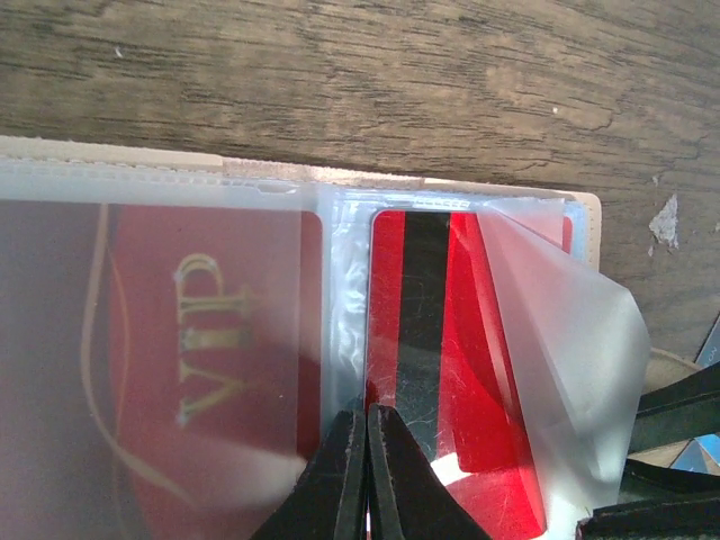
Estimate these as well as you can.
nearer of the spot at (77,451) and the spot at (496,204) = The spot at (77,451)
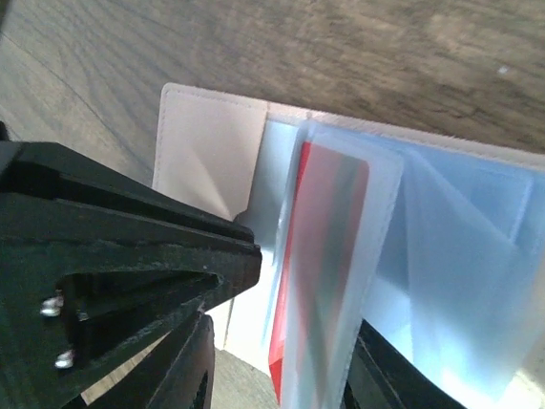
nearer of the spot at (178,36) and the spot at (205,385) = The spot at (205,385)
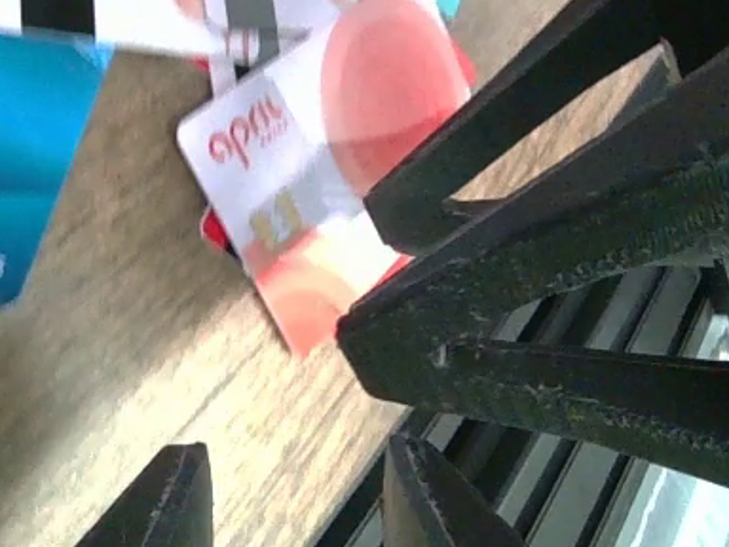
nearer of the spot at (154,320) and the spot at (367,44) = The spot at (154,320)
